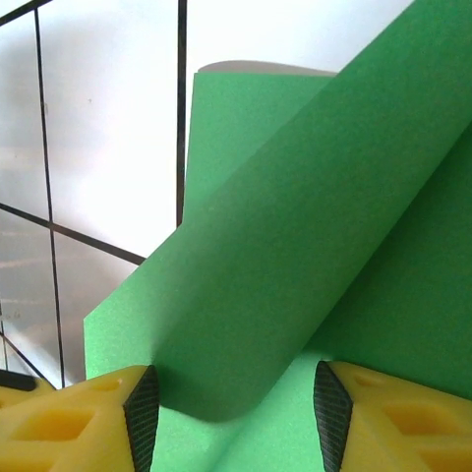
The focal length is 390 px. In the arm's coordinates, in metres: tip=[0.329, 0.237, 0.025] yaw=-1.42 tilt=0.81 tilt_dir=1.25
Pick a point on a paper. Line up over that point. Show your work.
Paper: at (327, 246)
Spot straight below the gripper: (237, 383)
Gap right in the image ≈ 0.025 m
Gap up in the image ≈ 0.036 m
Image right, in the arm's axes = (cos(yaw), sin(yaw)) = (cos(-1.42), sin(-1.42)) = (0.150, -0.989)
Image up, in the arm's axes = (-sin(yaw), cos(yaw)) = (0.989, 0.150)
Move = gap right * image right + gap up * image up = 0.025 * (0.150, -0.989) + 0.036 * (0.989, 0.150) = (0.039, -0.019) m
Goal = tip + move = (0.329, 0.237) + (0.039, -0.019) = (0.368, 0.218) m
Distance to move = sqrt(0.039^2 + (-0.019)^2) = 0.043 m
Lined up before the move (within 0.02 m)? 0.043 >= 0.02, so no
